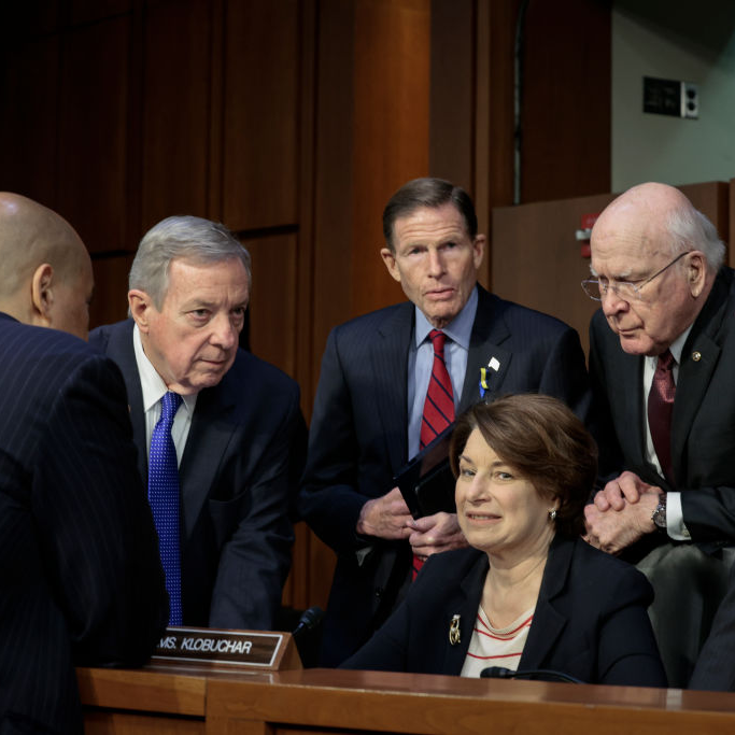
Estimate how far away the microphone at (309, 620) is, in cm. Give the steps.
Edge pixels: (292, 635), (323, 609)
Physical span across the line of sight: about 5.9 cm
Span in the image = sqrt((323 - 292)^2 + (635 - 609)^2) = 40 px
Focal length: about 1270 px
Distance = focal length * physical span / span in the image = 1270 * 5.9 / 40 = 187.3 cm
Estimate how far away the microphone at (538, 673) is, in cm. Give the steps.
Edge pixels: (480, 674), (582, 681)
Physical span across the line of sight: about 16.5 cm
Span in the image = sqrt((582 - 480)^2 + (681 - 674)^2) = 102 px
Distance = focal length * physical span / span in the image = 1270 * 16.5 / 102 = 205.4 cm
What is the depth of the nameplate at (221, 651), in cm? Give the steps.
Edge pixels: (157, 646), (284, 652)
Physical span across the line of sight: about 17.2 cm
Span in the image = sqrt((284 - 157)^2 + (652 - 646)^2) = 127 px
Distance = focal length * physical span / span in the image = 1270 * 17.2 / 127 = 172.0 cm
